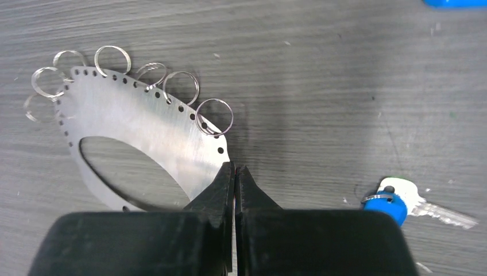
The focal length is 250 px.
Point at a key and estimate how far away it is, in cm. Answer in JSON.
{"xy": [420, 207], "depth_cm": 14.2}
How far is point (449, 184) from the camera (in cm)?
13.6
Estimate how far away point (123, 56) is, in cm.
17.7
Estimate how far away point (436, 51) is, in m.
0.124
